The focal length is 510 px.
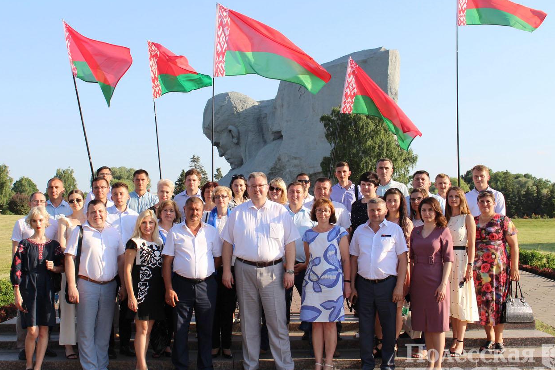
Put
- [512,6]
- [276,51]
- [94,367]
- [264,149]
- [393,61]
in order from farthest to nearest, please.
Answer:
[264,149], [393,61], [512,6], [276,51], [94,367]

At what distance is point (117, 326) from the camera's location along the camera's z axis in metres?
6.21

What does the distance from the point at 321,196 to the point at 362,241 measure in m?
0.98

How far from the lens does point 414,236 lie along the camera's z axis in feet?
18.0

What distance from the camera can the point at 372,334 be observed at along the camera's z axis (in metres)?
5.30

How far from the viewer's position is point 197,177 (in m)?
6.54

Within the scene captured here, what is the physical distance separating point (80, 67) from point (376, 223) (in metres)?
5.88

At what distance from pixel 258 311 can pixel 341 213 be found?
1.42 metres

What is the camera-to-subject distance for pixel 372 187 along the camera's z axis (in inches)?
242

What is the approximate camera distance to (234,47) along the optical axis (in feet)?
27.1

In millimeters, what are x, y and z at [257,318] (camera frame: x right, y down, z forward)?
(-208, 1388, 5339)

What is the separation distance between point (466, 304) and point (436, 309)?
65 centimetres

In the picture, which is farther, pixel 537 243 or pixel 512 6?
pixel 537 243

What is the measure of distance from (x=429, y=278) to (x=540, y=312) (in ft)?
14.6

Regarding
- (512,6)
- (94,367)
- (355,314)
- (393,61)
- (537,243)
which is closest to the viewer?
(94,367)

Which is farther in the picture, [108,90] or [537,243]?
[537,243]

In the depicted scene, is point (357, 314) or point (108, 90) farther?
point (108, 90)

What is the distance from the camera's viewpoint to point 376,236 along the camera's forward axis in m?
5.24

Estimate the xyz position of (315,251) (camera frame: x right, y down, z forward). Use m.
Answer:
(0.39, 0.69, 5.31)

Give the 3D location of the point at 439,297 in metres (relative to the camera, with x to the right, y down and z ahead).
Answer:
(1.62, 1.12, 5.20)

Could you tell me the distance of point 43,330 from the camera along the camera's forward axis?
5279 millimetres

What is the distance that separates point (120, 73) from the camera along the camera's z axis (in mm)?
8679

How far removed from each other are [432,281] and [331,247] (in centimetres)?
108
